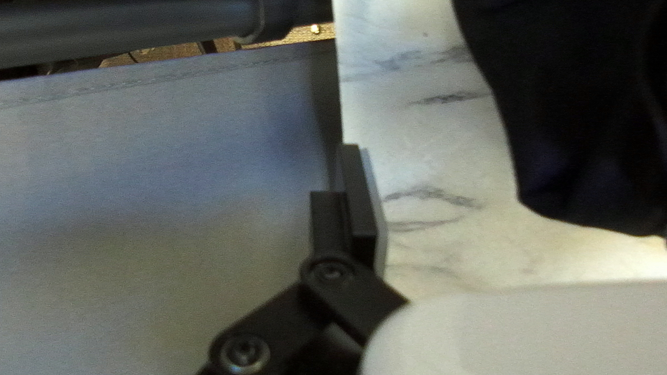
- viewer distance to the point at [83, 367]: 19.7 centimetres
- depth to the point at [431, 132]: 21.7 centimetres
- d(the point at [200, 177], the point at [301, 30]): 8.8 centimetres
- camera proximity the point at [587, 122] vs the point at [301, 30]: the point at [587, 122]
